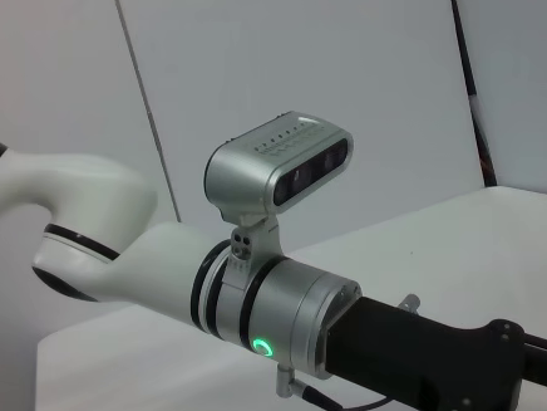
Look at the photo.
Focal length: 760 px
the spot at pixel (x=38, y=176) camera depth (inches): 19.3
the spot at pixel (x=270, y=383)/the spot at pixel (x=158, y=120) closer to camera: spot at pixel (x=270, y=383)
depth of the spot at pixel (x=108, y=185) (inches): 19.3
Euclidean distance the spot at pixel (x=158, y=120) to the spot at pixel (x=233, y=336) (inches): 17.8
